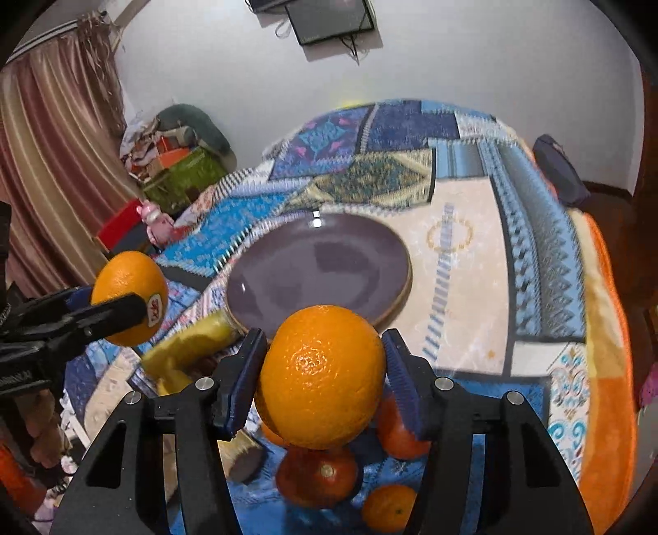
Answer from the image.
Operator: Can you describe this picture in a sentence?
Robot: Black robot grippers hold oranges over a surface covered with a colorful patchwork cloth, where a plate and other pieces of fruit lie, with a wall and striped curtain behind.
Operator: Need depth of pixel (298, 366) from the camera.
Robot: 4 inches.
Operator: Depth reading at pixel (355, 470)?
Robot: 5 inches.
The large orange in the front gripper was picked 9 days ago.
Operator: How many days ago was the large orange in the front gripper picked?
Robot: It was picked 9 days ago.
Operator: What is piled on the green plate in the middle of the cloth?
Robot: The plate is dark purple rather than green, and nothing is piled on it.
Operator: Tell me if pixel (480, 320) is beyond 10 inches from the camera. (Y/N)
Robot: N.
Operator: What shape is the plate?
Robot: Round
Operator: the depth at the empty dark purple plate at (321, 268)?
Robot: 11 inches.
